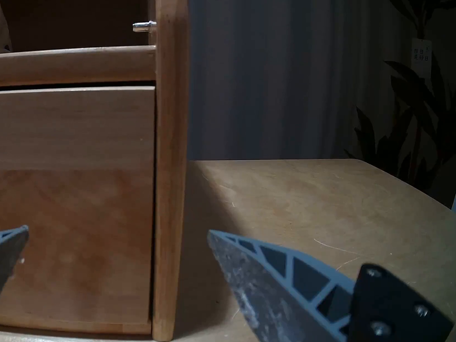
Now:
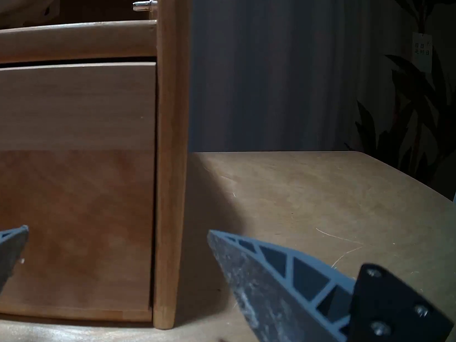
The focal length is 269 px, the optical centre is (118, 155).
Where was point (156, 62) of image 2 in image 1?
[155, 86]
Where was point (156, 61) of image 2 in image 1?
[155, 85]
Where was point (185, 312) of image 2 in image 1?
[184, 324]
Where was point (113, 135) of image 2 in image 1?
[114, 156]
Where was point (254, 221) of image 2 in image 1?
[253, 231]
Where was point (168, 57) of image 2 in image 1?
[167, 82]
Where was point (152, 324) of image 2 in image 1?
[152, 337]
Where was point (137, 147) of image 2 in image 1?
[136, 167]
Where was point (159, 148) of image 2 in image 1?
[158, 168]
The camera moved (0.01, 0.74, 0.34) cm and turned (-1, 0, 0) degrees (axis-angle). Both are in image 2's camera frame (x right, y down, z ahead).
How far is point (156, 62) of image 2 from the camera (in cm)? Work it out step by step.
In image 1: (155, 86)
Lens distortion: small
Corrected for the turn = (155, 86) rotated by (1, 0, 0) degrees = (155, 81)
Disparity in y = 81 − 62 = 19 px
Pixels from centre = 81 − 155 = -74 px
Depth = (focal length × move down − pixels from centre × move ahead) / disparity = (269 × 0.74 − (-74) × 0.34) / 19 = (199.06 − (-25.16)) / 19 = 224.22 / 19 = 11.8 cm
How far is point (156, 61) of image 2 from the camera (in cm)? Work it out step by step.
In image 1: (155, 85)
Lens distortion: small
Corrected for the turn = (155, 85) rotated by (1, 0, 0) degrees = (155, 80)
Disparity in y = 80 − 61 = 19 px
Pixels from centre = 80 − 155 = -75 px
Depth = (focal length × move down − pixels from centre × move ahead) / disparity = (269 × 0.74 − (-75) × 0.34) / 19 = (199.06 − (-25.5)) / 19 = 224.56 / 19 = 11.8 cm
